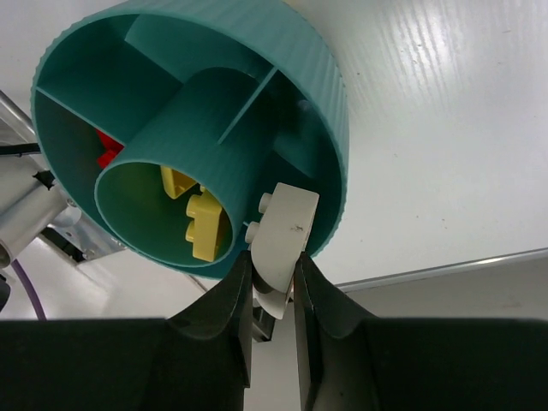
A string stretched from the central cup at column 171, row 111 to the red brick at column 107, row 147 would measure 2.7 inches.
The spot at column 123, row 179 sits deeper in the scene than the bowl at column 325, row 111, by 1.2 inches.
Comparing the red brick at column 107, row 147 with the white brick at column 282, row 231, the object at greater depth is the red brick.
The distance of the white brick at column 282, row 231 from the spot at column 106, row 52 is about 5.1 inches.
Between the central cup at column 171, row 111 and the spot at column 302, row 103, the greater distance from the camera belongs to the spot at column 302, row 103.
The difference in camera distance, the spot at column 214, row 50 minus the spot at column 56, row 53, is 2.2 inches.
The estimated depth of the spot at column 68, row 235 from the camera is 12.6 inches.
The real-world distance between the bowl at column 325, row 111 and the spot at column 68, row 235 is approximately 11.8 inches.
